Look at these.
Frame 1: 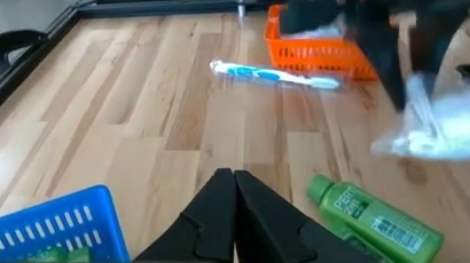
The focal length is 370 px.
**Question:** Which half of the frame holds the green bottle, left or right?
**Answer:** Right

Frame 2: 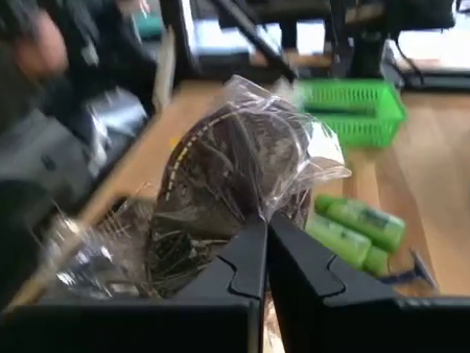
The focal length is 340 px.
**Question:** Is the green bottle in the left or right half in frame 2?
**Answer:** Right

